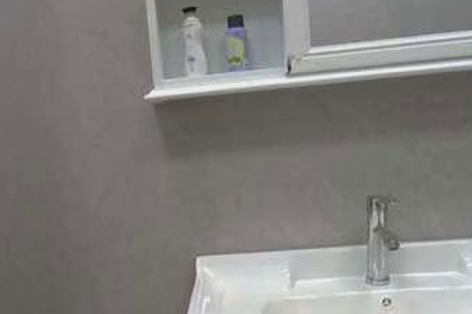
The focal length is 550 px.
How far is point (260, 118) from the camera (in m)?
1.22
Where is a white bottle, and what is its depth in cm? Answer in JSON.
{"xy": [194, 51], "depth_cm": 114.5}
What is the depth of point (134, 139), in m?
1.27
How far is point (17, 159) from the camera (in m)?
1.31
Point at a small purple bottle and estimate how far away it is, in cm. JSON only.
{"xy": [234, 39], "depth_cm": 113.4}
